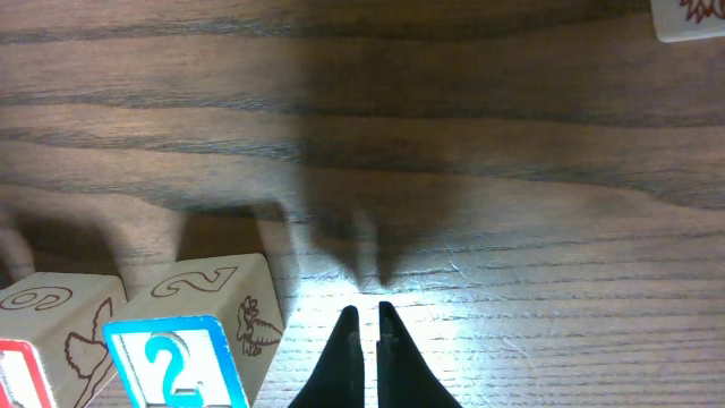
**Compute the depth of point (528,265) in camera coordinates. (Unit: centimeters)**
10.0 cm

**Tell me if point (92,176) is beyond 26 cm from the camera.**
no

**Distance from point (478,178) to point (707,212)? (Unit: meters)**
0.058 m

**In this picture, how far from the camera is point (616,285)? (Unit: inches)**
3.9 in

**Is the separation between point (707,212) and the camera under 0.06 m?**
no

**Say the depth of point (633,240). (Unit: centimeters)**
9.5 cm

